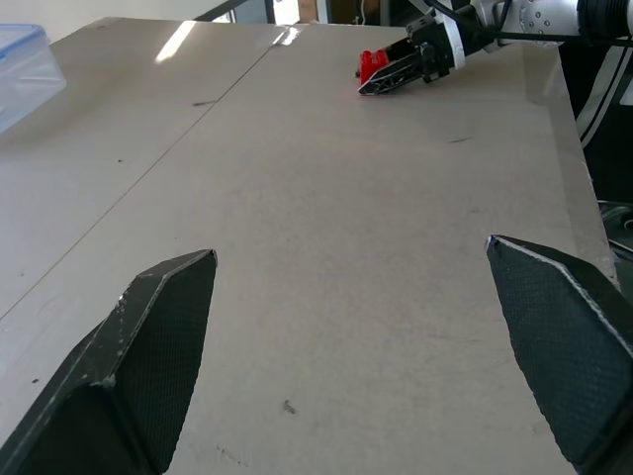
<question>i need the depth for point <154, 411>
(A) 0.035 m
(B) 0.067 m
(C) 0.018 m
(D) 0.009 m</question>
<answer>B</answer>
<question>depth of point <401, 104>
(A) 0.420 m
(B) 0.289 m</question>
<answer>A</answer>
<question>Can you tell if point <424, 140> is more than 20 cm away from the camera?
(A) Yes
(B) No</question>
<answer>A</answer>
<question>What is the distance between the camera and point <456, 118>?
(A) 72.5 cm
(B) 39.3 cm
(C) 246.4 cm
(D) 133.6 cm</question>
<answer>B</answer>
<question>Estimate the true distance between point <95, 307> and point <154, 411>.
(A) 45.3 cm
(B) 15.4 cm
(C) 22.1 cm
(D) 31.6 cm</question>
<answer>C</answer>
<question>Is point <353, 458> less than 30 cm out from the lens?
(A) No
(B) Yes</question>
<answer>B</answer>
